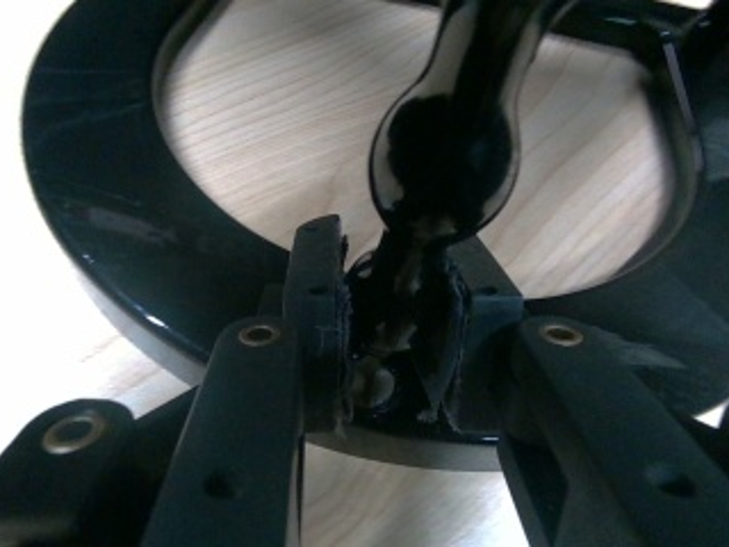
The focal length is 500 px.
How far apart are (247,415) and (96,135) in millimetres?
110

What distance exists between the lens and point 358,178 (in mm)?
166

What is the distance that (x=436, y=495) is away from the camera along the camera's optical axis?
0.11 metres

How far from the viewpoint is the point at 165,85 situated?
178 millimetres

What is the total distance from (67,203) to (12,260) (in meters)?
0.03

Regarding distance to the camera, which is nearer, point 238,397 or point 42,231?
point 238,397

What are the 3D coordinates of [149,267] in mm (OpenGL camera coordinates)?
(-48, 1, -107)

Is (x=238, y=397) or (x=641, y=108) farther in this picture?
(x=641, y=108)

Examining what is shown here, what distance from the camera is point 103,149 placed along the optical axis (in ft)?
0.43

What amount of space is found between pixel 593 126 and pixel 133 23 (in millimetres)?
177

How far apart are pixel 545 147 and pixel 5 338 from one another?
18.3 centimetres

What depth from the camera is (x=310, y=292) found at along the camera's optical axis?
81 mm

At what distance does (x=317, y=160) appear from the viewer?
168 millimetres

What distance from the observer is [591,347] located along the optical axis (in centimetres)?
7.3

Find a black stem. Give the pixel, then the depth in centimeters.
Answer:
(443,147), 6.7 centimeters

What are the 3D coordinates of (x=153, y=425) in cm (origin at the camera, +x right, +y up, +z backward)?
(-2.8, -2.0, -6.5)

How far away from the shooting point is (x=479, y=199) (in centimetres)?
7.0

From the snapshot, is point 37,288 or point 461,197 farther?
point 37,288
